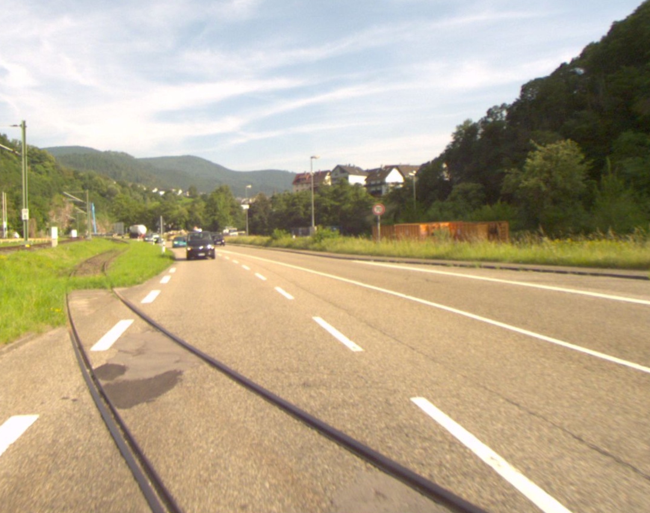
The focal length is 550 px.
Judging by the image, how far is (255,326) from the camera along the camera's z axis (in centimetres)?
972

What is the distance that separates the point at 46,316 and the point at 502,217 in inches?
1922

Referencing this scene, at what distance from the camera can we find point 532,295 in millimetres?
12804

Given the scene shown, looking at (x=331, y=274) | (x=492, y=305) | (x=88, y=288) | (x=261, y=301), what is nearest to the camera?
(x=492, y=305)

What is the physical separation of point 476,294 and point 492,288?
1320 mm

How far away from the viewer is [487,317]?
397 inches

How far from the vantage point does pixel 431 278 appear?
18328mm

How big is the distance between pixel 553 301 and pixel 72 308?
35.8 feet

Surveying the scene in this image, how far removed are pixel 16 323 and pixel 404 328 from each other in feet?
22.7

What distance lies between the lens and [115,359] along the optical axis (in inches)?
292

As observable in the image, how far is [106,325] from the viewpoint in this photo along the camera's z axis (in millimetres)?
10227

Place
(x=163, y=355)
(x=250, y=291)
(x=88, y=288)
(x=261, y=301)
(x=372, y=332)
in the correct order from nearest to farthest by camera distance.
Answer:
(x=163, y=355) < (x=372, y=332) < (x=261, y=301) < (x=250, y=291) < (x=88, y=288)

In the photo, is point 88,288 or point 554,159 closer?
point 88,288

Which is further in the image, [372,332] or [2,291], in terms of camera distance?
[2,291]

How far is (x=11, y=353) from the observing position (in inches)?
291

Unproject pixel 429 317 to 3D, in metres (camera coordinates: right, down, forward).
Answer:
(1.70, 1.06, 10.20)

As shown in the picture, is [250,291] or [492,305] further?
[250,291]

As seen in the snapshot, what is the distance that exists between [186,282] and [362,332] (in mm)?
11386

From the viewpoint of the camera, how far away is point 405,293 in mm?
14125

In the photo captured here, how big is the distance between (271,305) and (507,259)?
11.5 metres

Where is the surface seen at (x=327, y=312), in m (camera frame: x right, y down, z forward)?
(-0.08, 1.12, 11.31)

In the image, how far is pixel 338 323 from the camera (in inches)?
388

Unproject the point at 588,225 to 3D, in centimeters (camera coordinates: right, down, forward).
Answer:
(1912, -239, 4579)
